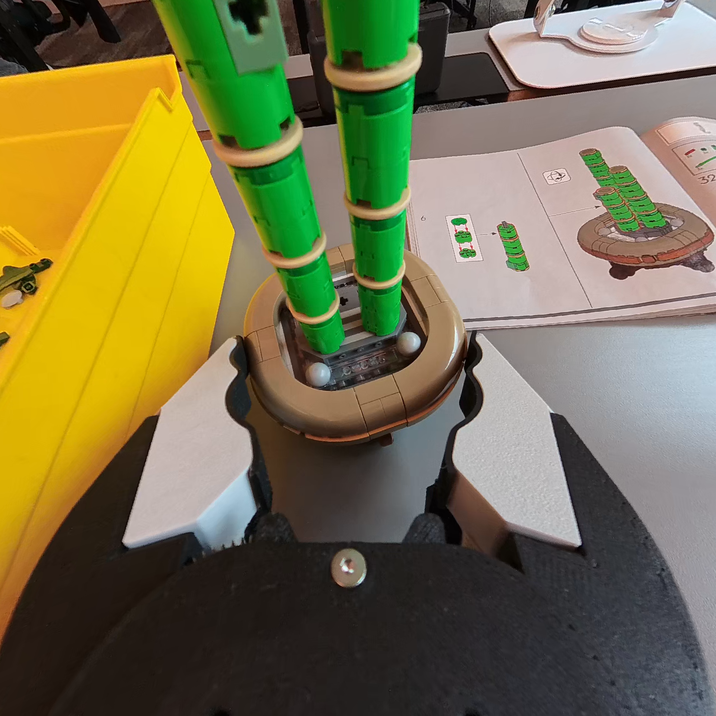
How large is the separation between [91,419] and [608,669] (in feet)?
0.456

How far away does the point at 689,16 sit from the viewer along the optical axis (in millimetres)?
334

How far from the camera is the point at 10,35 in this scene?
51.27 inches

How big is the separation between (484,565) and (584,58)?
1.591 feet

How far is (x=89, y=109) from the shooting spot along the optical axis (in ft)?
0.565

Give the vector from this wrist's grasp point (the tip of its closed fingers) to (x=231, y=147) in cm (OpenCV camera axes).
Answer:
(-2.3, -2.4, -9.8)

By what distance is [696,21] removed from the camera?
0.327m

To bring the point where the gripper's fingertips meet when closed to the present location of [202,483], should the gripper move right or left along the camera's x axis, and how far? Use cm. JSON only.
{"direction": "left", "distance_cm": 3.4}

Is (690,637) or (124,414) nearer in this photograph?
(690,637)

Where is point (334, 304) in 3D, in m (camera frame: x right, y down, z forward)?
(-0.008, -0.018, 0.103)

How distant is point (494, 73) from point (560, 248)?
0.858 ft

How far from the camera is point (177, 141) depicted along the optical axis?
0.519ft

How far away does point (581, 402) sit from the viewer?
15.8 cm

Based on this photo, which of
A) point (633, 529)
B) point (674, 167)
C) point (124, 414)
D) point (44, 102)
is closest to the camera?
point (633, 529)

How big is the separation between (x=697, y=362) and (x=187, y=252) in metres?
0.284

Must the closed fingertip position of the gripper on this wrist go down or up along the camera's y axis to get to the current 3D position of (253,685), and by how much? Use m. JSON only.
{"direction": "down", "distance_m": 0.057}

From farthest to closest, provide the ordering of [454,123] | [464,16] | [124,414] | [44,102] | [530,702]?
[464,16] → [454,123] → [44,102] → [124,414] → [530,702]

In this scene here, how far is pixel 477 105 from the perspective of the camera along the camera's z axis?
1.022 feet

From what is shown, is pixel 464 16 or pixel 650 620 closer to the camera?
pixel 650 620

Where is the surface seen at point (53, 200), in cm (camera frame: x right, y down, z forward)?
(-21.7, -11.3, 21.4)

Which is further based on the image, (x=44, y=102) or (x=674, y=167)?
(x=674, y=167)

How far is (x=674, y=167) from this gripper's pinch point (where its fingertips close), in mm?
280

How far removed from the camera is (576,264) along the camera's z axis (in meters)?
0.196

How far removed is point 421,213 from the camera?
23.5 centimetres

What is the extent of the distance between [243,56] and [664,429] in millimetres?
213

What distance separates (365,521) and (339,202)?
0.767 feet

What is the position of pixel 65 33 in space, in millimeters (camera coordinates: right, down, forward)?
(-2648, -2941, 2718)
